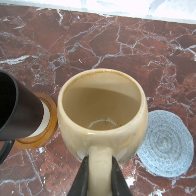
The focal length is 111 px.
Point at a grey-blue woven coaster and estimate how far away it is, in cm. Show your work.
Position in the image: (166, 144)
Opposite edges: (159, 175), (176, 115)
Size in pixels = √((176 - 159)² + (175 - 115)²) = 62 px
Real size ≈ 10.8 cm
Distance from the camera = focal length · real size / size in pixels = 111 · 10.8 / 62 = 19.3 cm
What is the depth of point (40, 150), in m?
0.219
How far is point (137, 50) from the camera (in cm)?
27.4
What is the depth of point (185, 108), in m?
0.225
